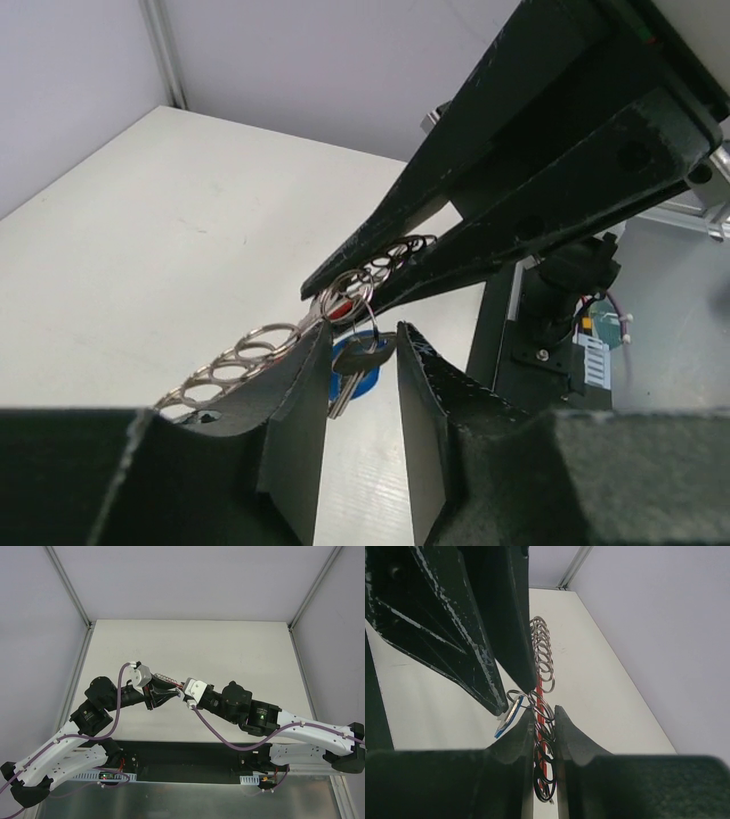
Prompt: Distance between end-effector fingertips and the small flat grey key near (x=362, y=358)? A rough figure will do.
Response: 0.02 m

